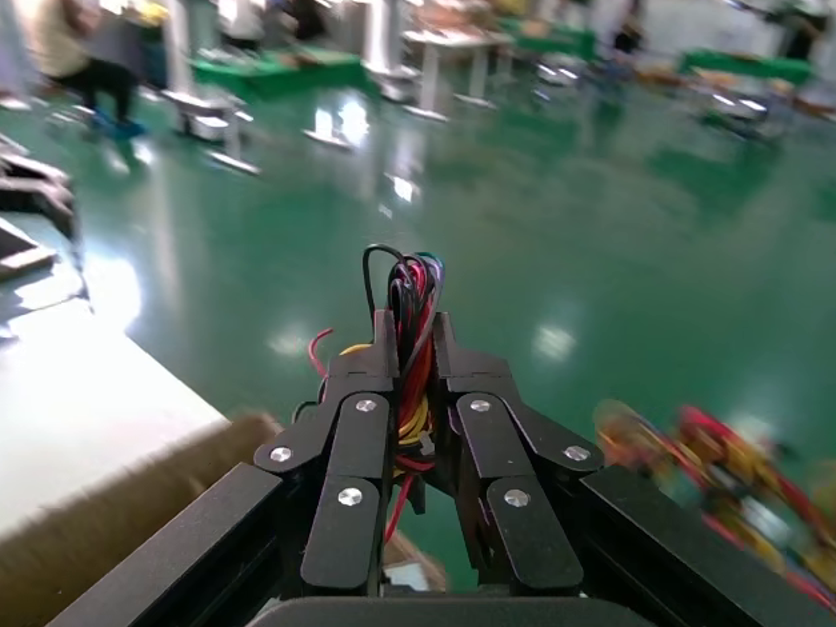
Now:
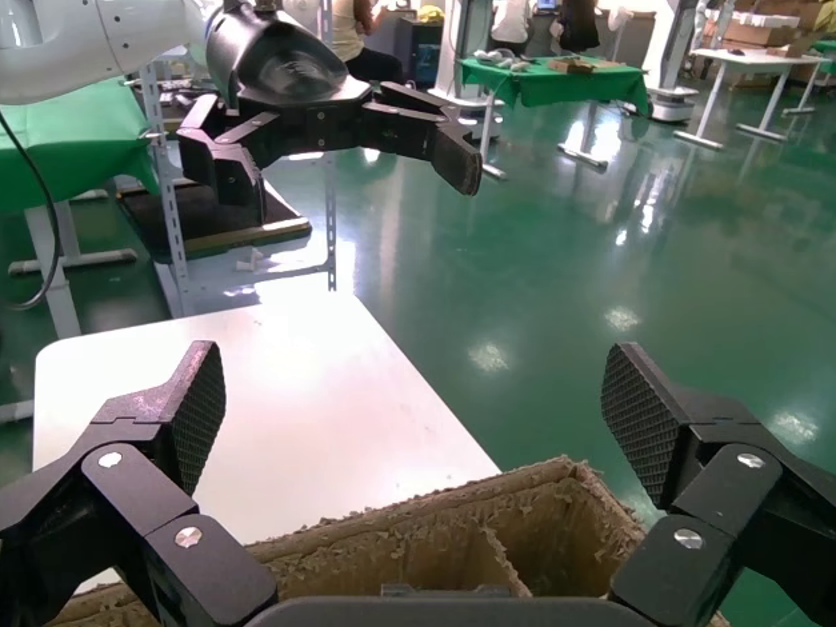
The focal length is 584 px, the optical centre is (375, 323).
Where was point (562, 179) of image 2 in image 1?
[316, 166]
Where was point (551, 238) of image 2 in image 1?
[313, 223]
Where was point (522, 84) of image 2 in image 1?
[254, 82]
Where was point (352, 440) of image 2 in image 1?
[115, 453]
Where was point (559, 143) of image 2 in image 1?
[309, 131]
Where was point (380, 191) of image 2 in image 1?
[143, 201]
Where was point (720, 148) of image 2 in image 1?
[445, 120]
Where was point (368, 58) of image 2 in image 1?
[94, 65]
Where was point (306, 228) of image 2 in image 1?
[46, 259]
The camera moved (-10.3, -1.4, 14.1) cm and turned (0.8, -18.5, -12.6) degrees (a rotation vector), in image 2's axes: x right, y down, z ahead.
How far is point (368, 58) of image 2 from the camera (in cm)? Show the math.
In image 1: (94, 65)
Lens distortion: small
Corrected for the turn = (94, 65) rotated by (-0.8, 18.5, 12.6) degrees = (356, 64)
Parallax in x = 356 - 368 = -12 px
Pixels from centre = 356 - 375 = -19 px
Depth = (focal length * move right - pixels from centre * move ahead) / parallax = (584 * (-10.3) - (-19) * 14.1) / (-12) = (-6015.2 - (-267.9)) / (-12) = -5747.3 / (-12) = 478.9 cm
